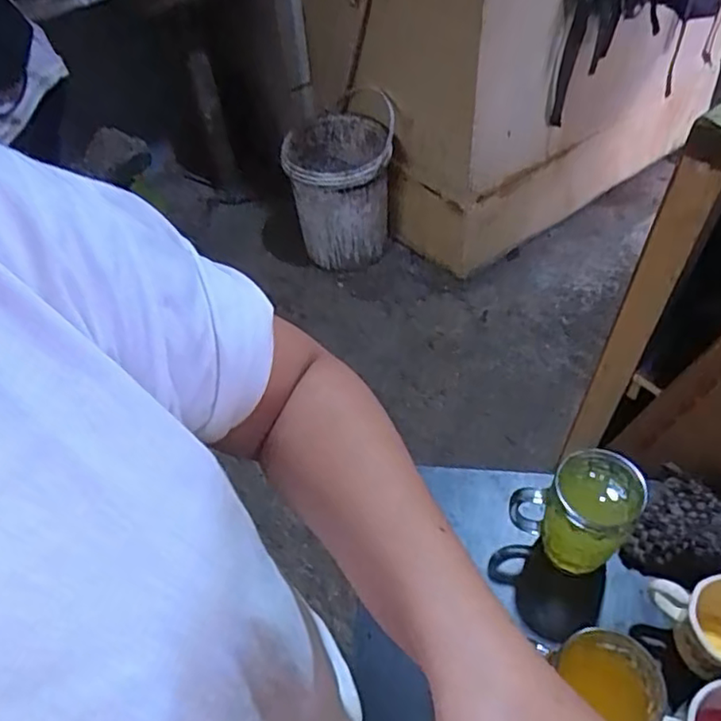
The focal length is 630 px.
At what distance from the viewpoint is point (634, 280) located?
71.3 centimetres

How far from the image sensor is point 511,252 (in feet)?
6.026

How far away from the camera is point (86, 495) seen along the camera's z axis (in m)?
0.220

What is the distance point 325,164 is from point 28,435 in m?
1.702

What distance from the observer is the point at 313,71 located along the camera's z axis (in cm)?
168.3

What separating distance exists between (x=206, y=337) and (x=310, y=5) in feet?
5.108

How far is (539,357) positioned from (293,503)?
1.357 m

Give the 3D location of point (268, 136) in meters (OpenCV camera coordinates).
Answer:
(-0.269, -0.657, 1.855)

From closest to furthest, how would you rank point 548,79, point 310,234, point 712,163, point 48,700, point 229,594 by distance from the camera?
point 48,700 → point 229,594 → point 712,163 → point 548,79 → point 310,234

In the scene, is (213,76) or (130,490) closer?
(130,490)

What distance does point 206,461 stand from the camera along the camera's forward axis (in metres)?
0.276

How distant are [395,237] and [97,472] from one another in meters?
1.690

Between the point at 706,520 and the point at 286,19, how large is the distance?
1.563 metres

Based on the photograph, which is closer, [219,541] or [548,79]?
[219,541]

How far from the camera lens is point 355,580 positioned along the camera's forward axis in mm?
319

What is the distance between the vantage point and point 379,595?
0.961 feet

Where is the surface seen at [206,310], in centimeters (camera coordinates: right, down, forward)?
(-7.4, -2.4, 30.4)

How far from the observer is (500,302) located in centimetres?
171.1

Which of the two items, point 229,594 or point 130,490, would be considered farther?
point 229,594

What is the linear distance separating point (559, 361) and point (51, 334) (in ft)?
4.972

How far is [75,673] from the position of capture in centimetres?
20.7

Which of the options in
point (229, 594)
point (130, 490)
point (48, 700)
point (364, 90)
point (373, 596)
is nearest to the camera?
point (48, 700)

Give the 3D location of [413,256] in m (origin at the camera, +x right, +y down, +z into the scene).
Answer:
(0.153, -0.303, 1.835)
